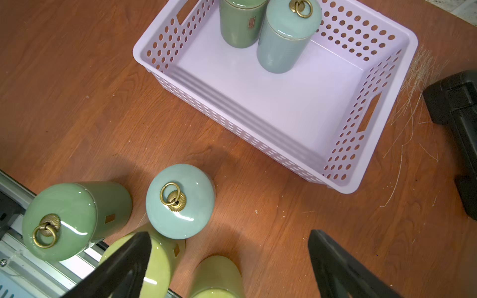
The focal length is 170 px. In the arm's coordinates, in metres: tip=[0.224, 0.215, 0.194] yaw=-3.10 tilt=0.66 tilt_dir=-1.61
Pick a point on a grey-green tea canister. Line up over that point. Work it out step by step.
Grey-green tea canister: pixel (242, 14)
Going straight down, the gripper lands at: (224, 202)
Offset right in the image ≈ 0.022 m
Offset up in the image ≈ 0.261 m
Image right, in the arm's axes = (cos(yaw), sin(yaw)) = (cos(-3.10), sin(-3.10)) = (-0.999, -0.042)
Image up, in the arm's axes = (-sin(yaw), cos(yaw)) = (0.042, -0.999)
Move = offset right * image right + offset up * image up = 0.022 * (-0.999, -0.042) + 0.261 * (0.042, -0.999) = (-0.011, -0.262) m
Goal = tip + move = (0.224, 0.215) + (-0.011, -0.262) = (0.213, -0.047) m
Length of the move = sqrt((-0.011)^2 + (-0.262)^2) = 0.262 m
Lined up already (within 0.02 m)? 0.262 >= 0.02, so no
